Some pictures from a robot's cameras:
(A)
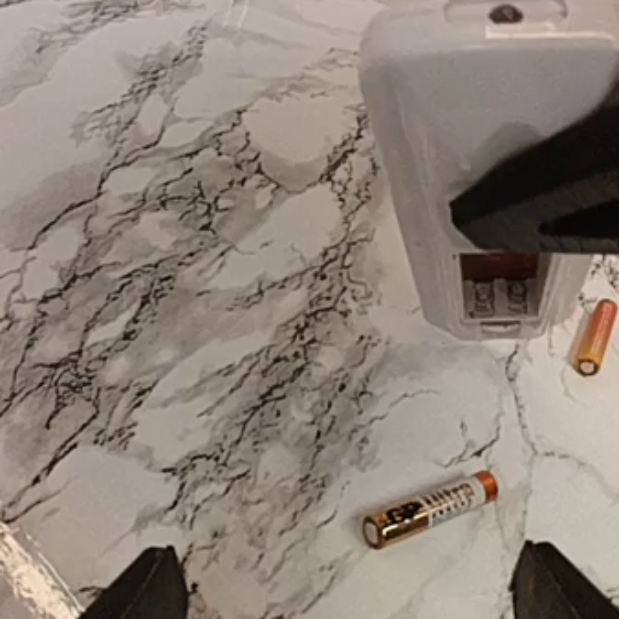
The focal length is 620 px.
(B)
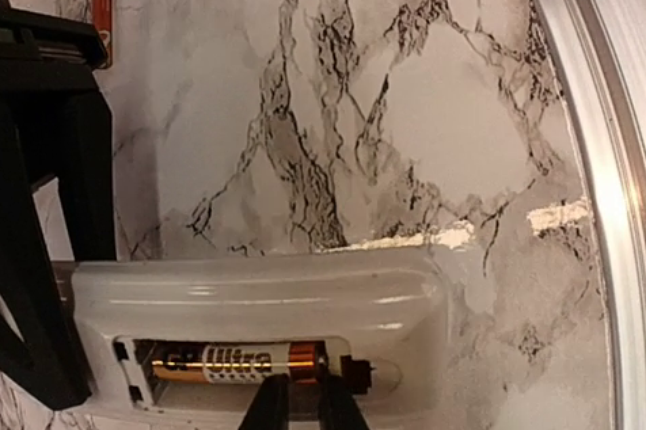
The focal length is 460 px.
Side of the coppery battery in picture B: left.
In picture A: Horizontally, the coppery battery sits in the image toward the right.
